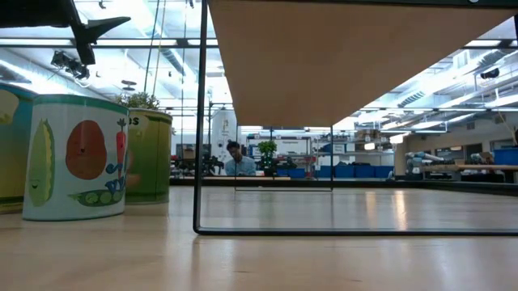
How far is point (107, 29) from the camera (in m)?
0.455
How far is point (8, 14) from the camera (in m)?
0.382
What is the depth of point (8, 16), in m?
0.384
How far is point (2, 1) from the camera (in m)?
0.373
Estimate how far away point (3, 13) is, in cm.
37.9
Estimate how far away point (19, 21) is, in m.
0.398
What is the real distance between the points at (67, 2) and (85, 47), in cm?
6.8
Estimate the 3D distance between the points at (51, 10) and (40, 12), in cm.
1.4
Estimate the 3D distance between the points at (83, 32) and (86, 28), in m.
0.008
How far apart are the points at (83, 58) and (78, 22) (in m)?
0.059
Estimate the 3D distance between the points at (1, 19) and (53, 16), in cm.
6.5
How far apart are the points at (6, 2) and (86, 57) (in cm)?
11.3
